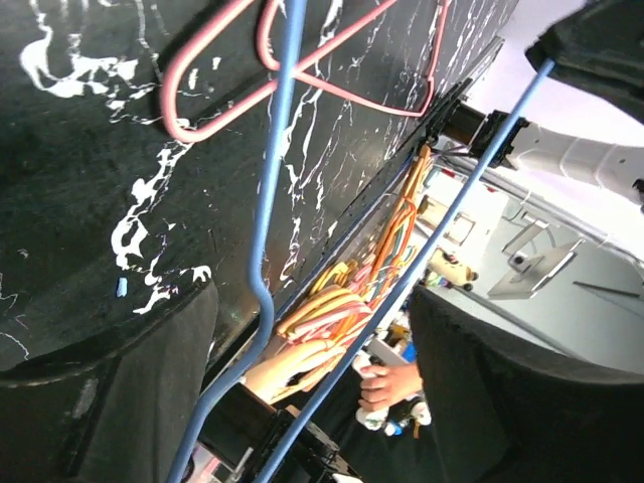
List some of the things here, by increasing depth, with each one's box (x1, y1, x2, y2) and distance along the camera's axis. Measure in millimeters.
- pink cable: [161, 0, 448, 143], 121 mm
- small blue plastic piece: [116, 277, 128, 298], 165 mm
- pink cable: [292, 303, 371, 337], 496 mm
- pink cable: [298, 321, 336, 342], 511 mm
- orange cable bundle: [246, 147, 431, 404], 520 mm
- pink cable: [353, 265, 371, 284], 683 mm

